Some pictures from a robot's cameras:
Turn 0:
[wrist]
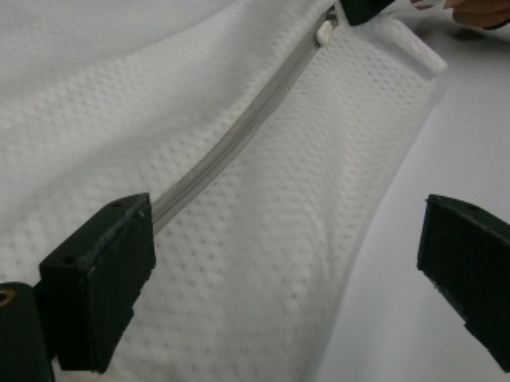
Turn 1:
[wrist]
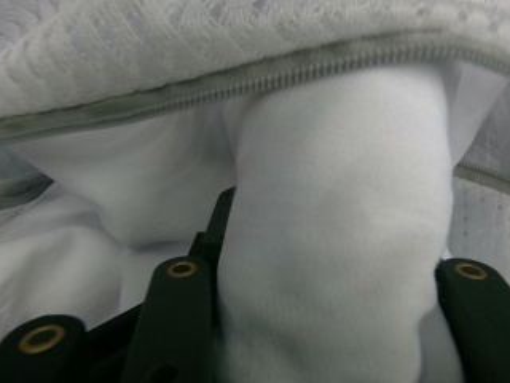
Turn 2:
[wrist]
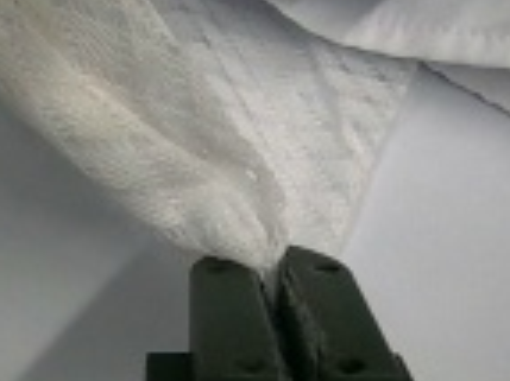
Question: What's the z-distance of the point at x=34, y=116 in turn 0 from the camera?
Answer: 0.192 m

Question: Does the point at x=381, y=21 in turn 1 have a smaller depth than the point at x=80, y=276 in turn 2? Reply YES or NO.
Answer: YES

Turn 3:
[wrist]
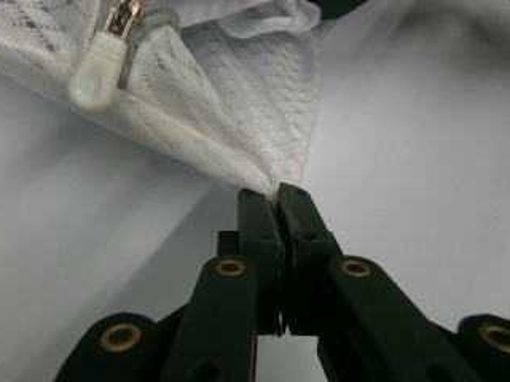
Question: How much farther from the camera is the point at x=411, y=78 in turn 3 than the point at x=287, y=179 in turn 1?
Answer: 0.114 m

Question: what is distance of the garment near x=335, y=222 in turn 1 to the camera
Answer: 0.063 m

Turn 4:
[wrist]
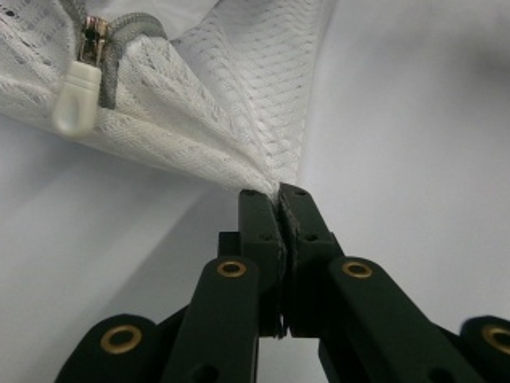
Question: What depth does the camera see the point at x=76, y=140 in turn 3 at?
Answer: 0.115 m

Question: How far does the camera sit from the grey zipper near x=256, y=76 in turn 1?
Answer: 0.072 m

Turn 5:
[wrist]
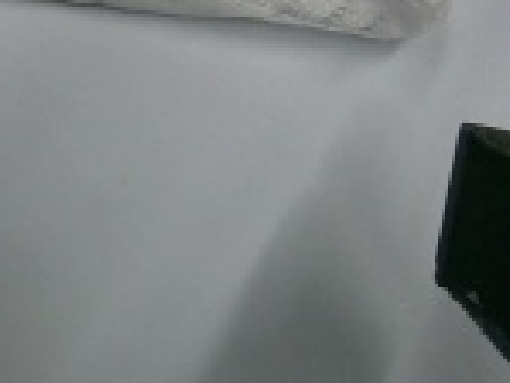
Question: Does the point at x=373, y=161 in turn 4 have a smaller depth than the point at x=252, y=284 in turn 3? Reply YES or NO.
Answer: NO

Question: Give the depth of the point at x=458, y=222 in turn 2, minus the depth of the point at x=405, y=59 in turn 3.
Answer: -0.043 m

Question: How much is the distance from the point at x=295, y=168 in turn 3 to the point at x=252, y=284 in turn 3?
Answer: 0.068 m

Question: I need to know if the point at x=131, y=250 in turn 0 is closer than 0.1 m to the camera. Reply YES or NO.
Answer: YES

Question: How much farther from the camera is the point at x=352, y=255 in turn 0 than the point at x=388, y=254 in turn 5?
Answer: 0.030 m

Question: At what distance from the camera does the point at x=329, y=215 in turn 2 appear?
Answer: 0.135 m

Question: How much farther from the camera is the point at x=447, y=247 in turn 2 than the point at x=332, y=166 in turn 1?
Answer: 0.075 m

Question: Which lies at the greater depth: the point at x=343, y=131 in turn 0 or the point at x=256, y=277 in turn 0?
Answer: The point at x=343, y=131 in turn 0

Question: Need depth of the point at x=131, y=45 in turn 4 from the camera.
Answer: 0.082 m

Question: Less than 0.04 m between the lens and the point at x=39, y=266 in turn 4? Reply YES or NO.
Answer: NO

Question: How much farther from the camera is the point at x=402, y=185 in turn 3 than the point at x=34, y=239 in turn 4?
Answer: 0.039 m

